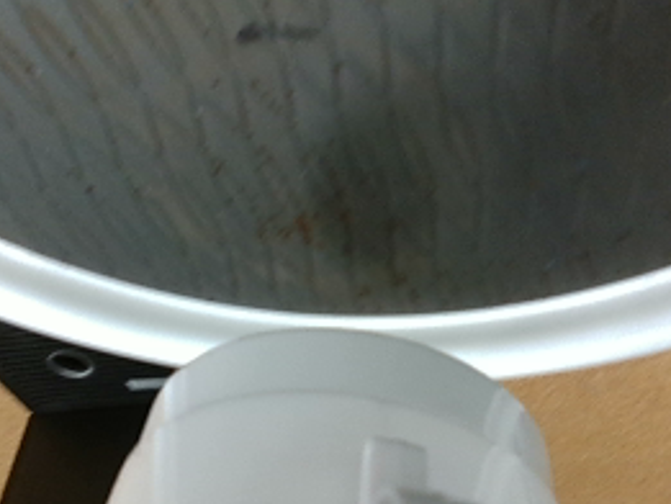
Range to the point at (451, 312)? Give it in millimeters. ~193 millimeters
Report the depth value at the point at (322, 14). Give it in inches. ~5.5 inches
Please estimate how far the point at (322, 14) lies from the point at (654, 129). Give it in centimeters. ~6.6 centimeters
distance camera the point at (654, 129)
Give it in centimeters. ~15.2 centimeters
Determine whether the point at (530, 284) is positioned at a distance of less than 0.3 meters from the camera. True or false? true
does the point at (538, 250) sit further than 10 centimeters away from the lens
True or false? true
